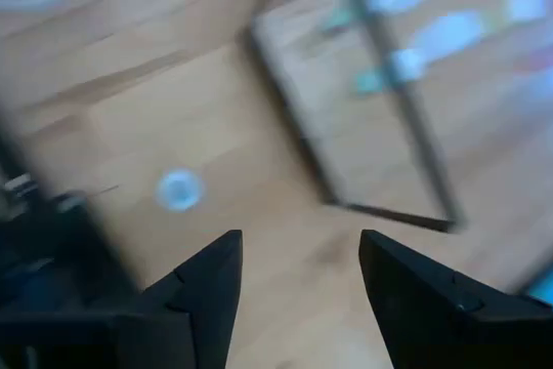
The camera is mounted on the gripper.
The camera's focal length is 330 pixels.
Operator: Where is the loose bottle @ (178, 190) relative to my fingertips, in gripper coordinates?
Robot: left 0.101 m, then down 0.058 m, then forward 0.208 m
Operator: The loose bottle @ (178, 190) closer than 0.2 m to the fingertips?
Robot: no
